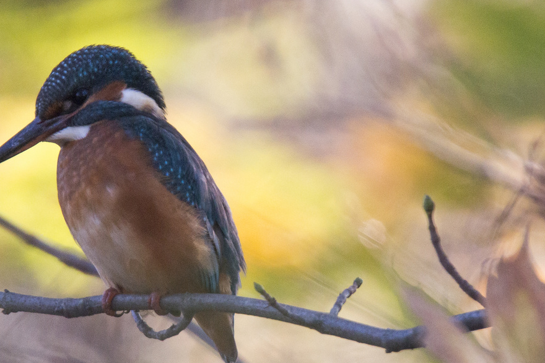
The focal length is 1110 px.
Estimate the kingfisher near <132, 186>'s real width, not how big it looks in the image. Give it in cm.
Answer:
about 5.6 cm
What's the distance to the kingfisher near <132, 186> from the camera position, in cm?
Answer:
about 41.8 cm
